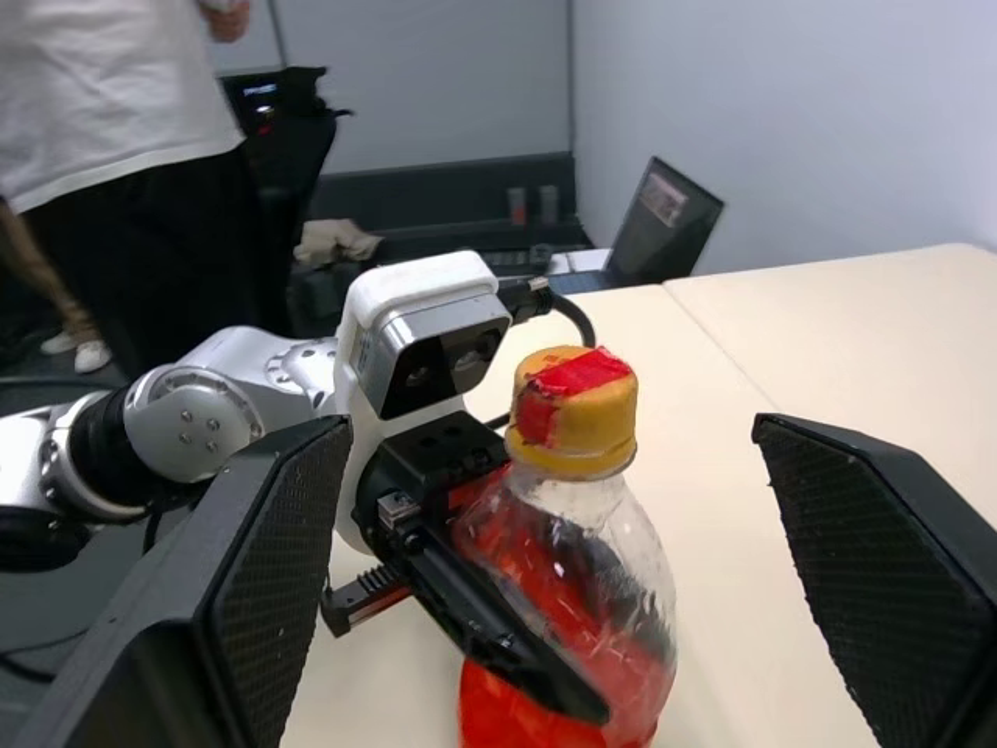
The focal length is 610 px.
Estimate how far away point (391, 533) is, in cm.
18.7
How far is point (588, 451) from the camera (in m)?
0.14
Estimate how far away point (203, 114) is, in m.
0.88
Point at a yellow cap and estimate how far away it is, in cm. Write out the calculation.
Pixel: (572, 427)
Edge pixels: (514, 410), (635, 414)
Size in pixels = sqrt((635 - 514)^2 + (414 - 410)^2) = 121 px
Real size: about 2.9 cm
Depth = focal length * real size / size in pixels = 610 * 2.9 / 121 = 14.6 cm
